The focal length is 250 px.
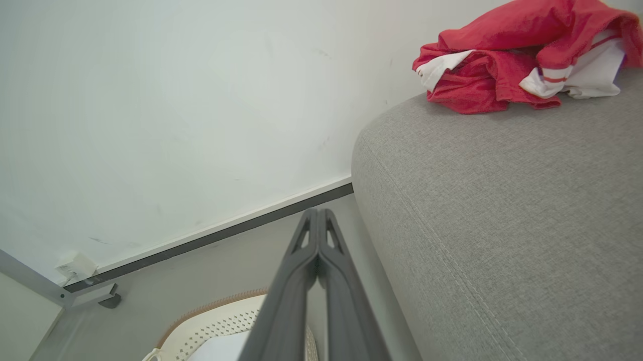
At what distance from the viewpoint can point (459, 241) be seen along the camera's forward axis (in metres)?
0.217

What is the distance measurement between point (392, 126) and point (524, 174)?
204 mm

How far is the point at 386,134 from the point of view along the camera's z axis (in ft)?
1.235

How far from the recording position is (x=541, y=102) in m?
0.244

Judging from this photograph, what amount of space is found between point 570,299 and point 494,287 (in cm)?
4.4

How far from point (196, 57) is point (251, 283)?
0.580 m

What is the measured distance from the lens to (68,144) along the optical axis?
24.37 inches

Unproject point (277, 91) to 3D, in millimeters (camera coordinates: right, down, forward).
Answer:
(-107, -270, 614)

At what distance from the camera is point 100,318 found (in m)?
0.789

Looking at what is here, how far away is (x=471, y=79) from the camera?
0.280 metres

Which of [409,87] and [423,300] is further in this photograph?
[409,87]

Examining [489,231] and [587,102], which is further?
[587,102]

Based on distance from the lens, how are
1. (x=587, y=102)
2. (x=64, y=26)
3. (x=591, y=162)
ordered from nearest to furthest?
(x=591, y=162), (x=587, y=102), (x=64, y=26)

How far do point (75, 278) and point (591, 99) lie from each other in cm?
135.5

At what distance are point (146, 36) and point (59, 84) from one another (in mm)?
248

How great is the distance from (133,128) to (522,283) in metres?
0.806

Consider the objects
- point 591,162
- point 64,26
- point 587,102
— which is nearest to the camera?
point 591,162

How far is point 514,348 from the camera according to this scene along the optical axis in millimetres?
158

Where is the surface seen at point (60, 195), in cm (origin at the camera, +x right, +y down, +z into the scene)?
(-77.1, -1.2, 70.0)

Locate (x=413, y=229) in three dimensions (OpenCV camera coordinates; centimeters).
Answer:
(10.0, 3.2, 26.4)

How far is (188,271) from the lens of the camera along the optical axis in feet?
2.689

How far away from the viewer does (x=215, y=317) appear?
501mm

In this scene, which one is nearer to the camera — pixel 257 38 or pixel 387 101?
pixel 257 38
